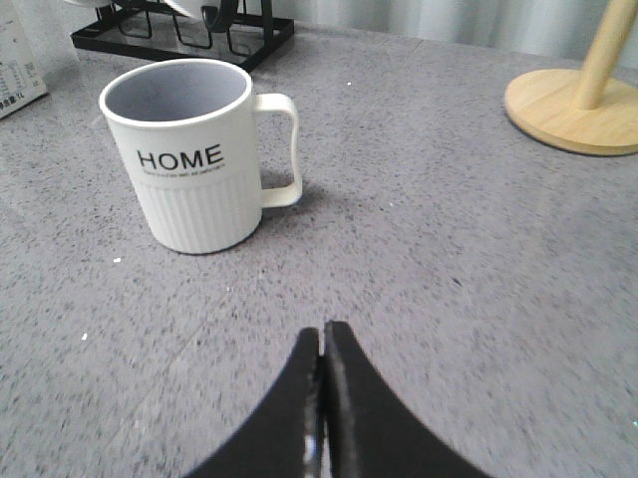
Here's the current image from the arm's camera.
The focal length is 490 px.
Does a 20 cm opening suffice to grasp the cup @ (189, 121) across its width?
yes
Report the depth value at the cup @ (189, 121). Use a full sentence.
The camera is separated from the cup @ (189, 121) by 23.9 cm.
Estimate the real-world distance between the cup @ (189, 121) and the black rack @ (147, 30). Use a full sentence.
A straight line from the cup @ (189, 121) to the black rack @ (147, 30) would be 43.6 cm long.
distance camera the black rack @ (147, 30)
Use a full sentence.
The camera is separated from the black rack @ (147, 30) by 60.2 cm.
